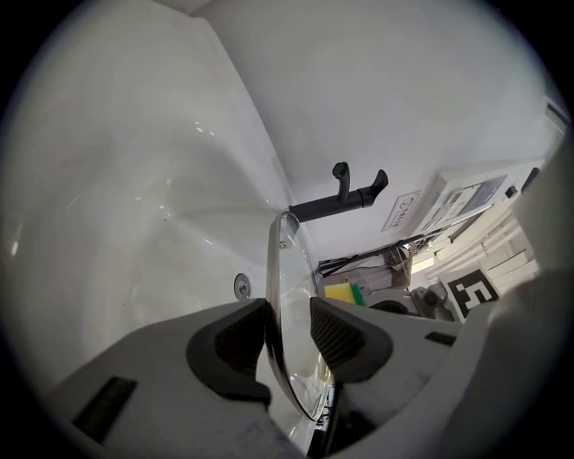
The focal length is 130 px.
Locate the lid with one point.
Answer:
(284, 260)

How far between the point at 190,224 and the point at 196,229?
13 mm

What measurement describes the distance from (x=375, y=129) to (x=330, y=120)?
11.2cm

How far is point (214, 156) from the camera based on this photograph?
10.9cm

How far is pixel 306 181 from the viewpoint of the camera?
1.054 feet

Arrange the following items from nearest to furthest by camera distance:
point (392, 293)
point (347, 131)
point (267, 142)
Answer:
1. point (392, 293)
2. point (267, 142)
3. point (347, 131)

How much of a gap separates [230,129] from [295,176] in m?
0.21

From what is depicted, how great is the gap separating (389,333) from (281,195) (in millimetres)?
250

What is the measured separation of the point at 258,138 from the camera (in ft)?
0.58

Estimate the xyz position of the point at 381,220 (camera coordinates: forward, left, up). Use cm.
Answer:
(53.1, -41.8, 4.3)

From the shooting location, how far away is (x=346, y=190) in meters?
0.24

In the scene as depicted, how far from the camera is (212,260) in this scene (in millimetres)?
202

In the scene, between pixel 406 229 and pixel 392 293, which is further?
pixel 406 229

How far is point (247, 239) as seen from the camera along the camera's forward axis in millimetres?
231

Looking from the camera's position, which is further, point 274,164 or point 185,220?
point 274,164

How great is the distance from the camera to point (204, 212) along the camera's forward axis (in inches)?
6.28

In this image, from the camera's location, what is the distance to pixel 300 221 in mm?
307

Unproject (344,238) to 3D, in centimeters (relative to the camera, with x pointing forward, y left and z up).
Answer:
(59.1, -26.3, -3.4)
